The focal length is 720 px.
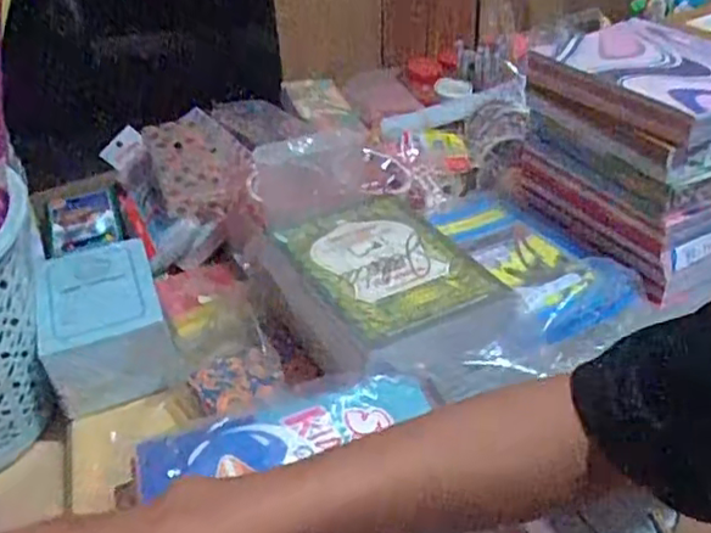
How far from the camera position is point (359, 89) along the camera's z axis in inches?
42.31

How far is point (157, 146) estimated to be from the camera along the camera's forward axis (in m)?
0.92

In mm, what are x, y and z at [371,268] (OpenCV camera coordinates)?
(15, 2, 642)

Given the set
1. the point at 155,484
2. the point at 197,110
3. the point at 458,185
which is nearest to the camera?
the point at 155,484

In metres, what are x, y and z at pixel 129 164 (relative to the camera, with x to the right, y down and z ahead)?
(-0.300, -0.135, 0.975)

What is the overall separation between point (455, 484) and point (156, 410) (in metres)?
0.39

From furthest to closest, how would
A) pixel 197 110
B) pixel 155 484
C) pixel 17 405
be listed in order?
1. pixel 197 110
2. pixel 17 405
3. pixel 155 484

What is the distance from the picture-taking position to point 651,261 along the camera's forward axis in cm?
68.8

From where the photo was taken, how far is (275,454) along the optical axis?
0.52 m

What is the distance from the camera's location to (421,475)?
1.178 feet

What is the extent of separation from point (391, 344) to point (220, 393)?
0.594 ft

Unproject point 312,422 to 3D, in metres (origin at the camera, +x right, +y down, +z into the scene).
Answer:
(-0.031, 0.114, 0.528)

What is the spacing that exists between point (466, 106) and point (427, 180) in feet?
0.58

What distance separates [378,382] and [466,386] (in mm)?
69

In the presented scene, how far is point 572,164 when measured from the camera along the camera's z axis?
0.75m

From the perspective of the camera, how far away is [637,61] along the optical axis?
2.342 ft

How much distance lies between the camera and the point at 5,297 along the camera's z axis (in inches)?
23.12

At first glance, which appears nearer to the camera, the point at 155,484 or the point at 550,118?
the point at 155,484

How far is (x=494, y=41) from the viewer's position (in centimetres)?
99.4

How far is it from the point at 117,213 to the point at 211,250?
0.451 feet

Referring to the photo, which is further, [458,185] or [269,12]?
[269,12]

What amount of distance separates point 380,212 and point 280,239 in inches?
4.13

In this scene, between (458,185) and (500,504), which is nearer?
(500,504)
